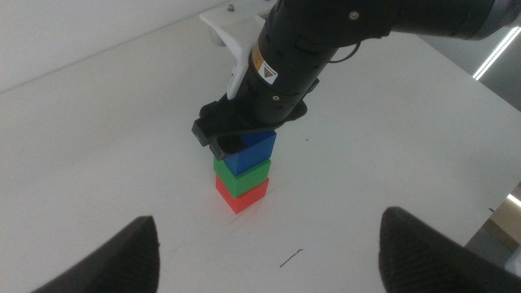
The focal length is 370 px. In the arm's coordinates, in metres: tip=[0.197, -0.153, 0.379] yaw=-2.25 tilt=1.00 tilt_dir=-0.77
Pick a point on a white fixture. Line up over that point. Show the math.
White fixture: pixel (232, 24)
Where the gripper would land: below the picture
Error right in the picture ~ -0.015 m
Error up in the picture ~ 0.210 m
Picture right, in the arm's axes = (cos(yaw), sin(yaw)) = (cos(-2.25), sin(-2.25)) = (-0.628, -0.778)
Picture up, in the arm's axes = (-sin(yaw), cos(yaw)) = (0.778, -0.628)
Move = error right * picture right + error up * picture up = -0.015 * (-0.628, -0.778) + 0.210 * (0.778, -0.628) = (0.173, -0.120) m
Goal = tip + move = (0.197, -0.153) + (0.173, -0.120) = (0.370, -0.273) m
Distance to move = sqrt(0.173**2 + (-0.120)**2) = 0.211 m
Lined up before the move (within 0.02 m)? 0.211 >= 0.02, so no
